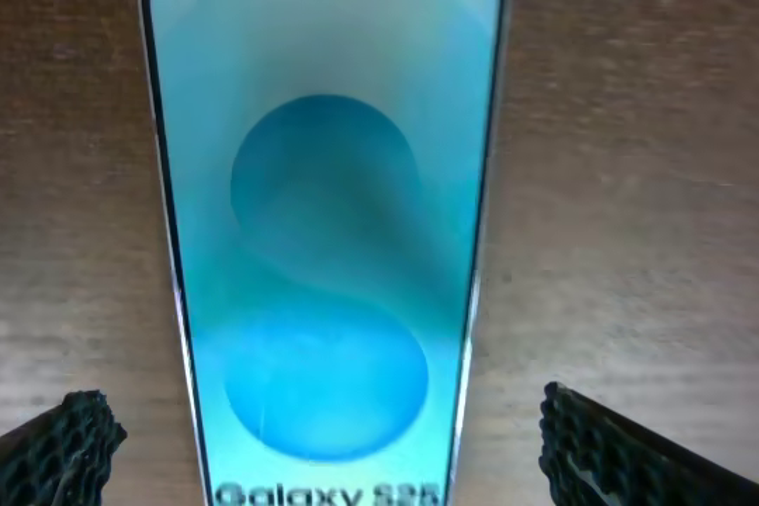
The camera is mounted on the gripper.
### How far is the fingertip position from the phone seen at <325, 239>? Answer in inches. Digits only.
1.5

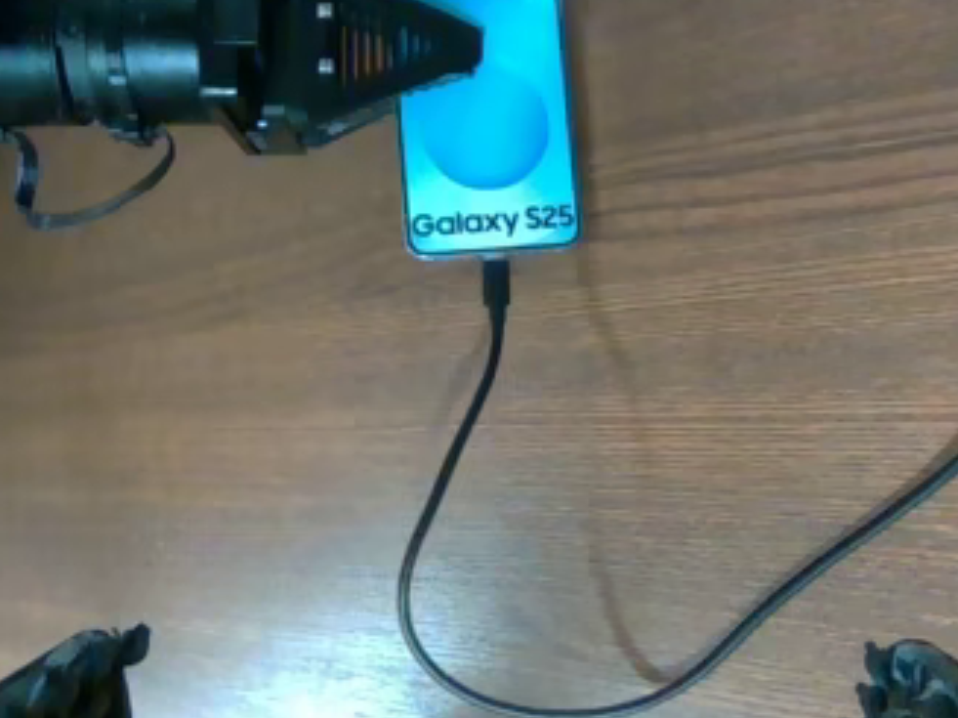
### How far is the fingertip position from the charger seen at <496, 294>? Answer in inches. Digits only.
12.4

